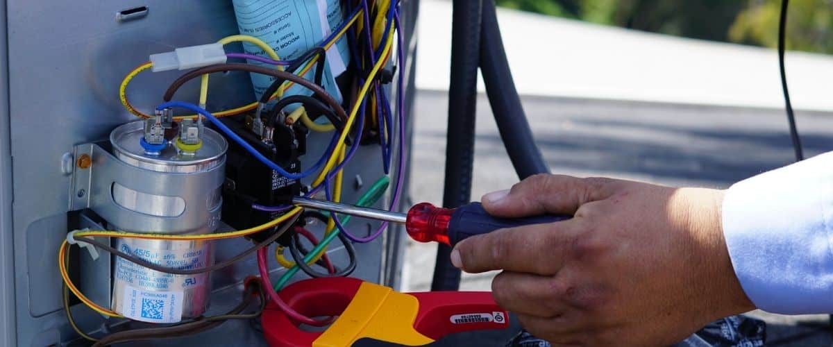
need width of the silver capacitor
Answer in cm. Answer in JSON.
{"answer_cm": 6.8}

